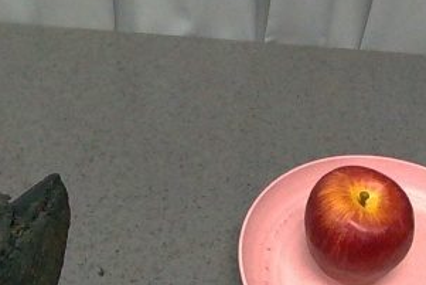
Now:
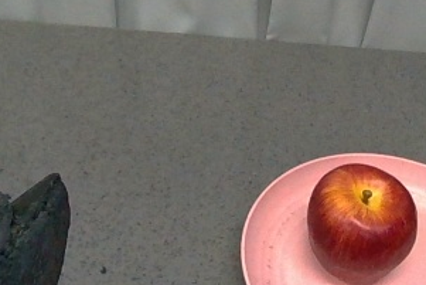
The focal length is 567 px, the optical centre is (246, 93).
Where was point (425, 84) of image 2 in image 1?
[423, 85]
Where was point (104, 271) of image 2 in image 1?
[101, 273]
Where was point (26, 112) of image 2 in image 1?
[24, 115]
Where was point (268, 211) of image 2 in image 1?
[265, 213]
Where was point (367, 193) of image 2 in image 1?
[364, 195]
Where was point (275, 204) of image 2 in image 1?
[272, 206]
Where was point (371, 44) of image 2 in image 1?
[369, 46]
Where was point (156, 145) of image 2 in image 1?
[154, 147]
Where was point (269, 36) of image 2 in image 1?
[267, 38]
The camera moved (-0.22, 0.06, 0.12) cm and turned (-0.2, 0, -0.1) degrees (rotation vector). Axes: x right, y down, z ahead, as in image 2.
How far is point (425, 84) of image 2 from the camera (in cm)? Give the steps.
In image 1: (423, 85)
Lens distortion: small
Without the rotation = (423, 85) rotated by (0.2, 0, 0.1) degrees = (423, 83)
Parallax in x = 423 - 425 = -2 px, too small to triangulate
Depth by eye ≈ 67.6 cm
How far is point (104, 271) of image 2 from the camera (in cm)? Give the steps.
In image 1: (101, 273)
Lens distortion: small
Without the rotation = (101, 273) rotated by (0.2, 0, 0.1) degrees = (101, 271)
Parallax in x = 101 - 104 = -3 px, too small to triangulate
Depth by eye ≈ 42.6 cm
